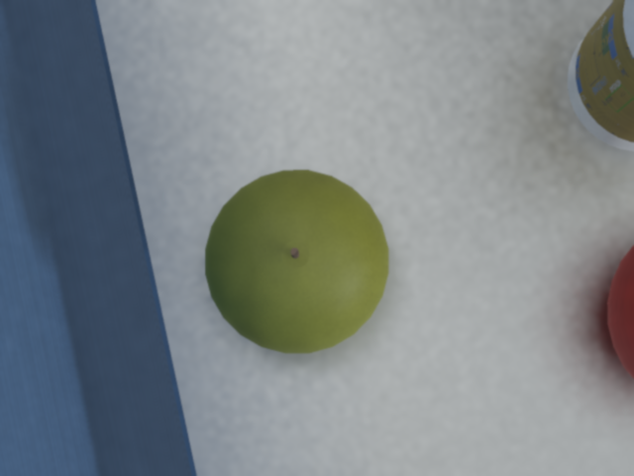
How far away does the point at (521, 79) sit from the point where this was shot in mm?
around 458 millimetres
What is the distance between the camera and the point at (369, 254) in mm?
around 404 millimetres
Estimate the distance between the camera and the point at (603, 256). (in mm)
around 452 millimetres
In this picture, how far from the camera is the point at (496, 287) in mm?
around 451 millimetres
